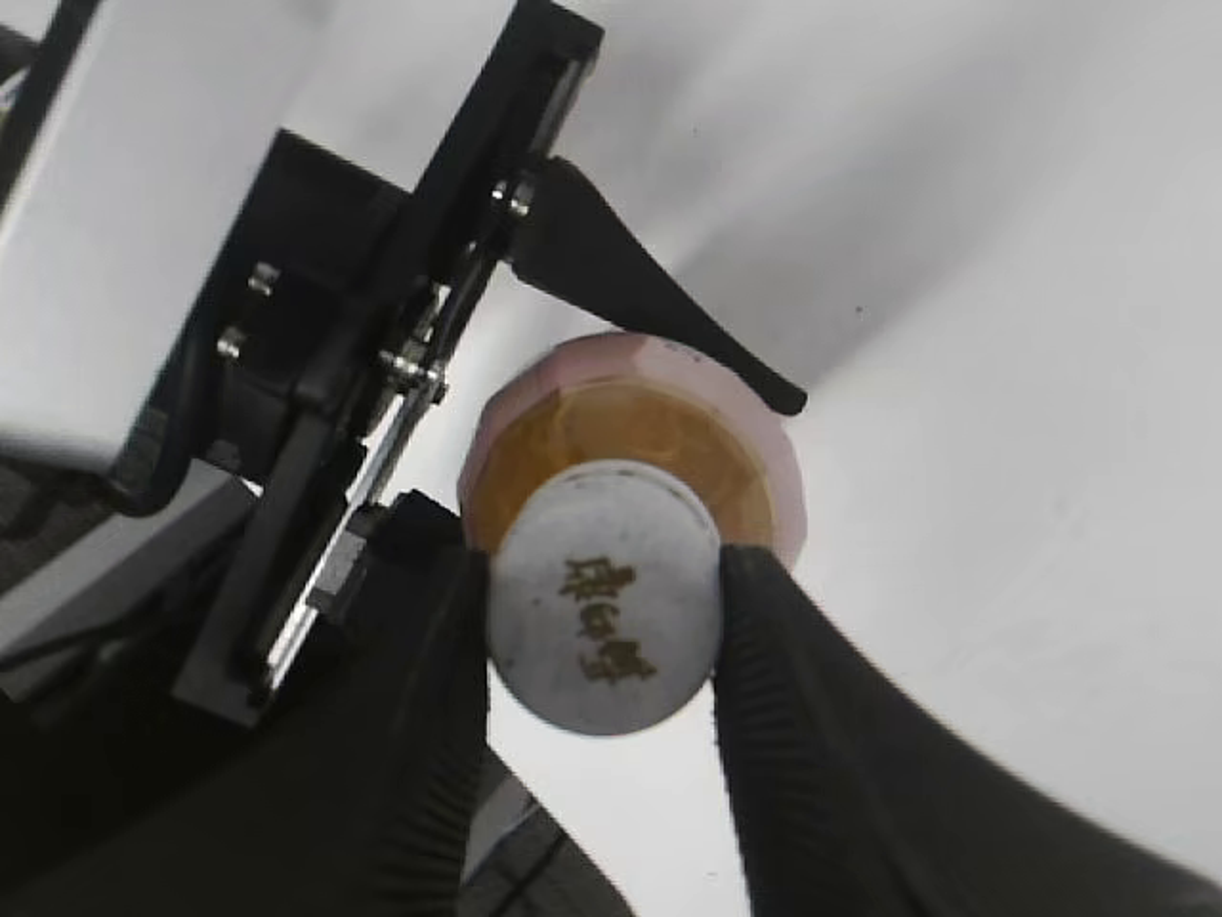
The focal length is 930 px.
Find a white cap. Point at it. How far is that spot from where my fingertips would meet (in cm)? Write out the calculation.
Where the fingertips would meet: at (606, 620), depth ≈ 12.1 cm
White cap: at (604, 593), depth ≈ 10.5 cm
Ahead = object depth - fingertip depth = 10.5 - 12.1 = -1.6 cm
Right of the fingertips ≈ 0.0 cm
Down from the fingertips ≈ -0.7 cm
Straight-line distance = √(ahead² + right² + down²) = √((-1.6)² + 0.0² + (-0.7)²) = 1.7 cm
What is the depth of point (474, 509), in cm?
15.4
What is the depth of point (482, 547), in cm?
14.9
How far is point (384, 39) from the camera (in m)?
0.325
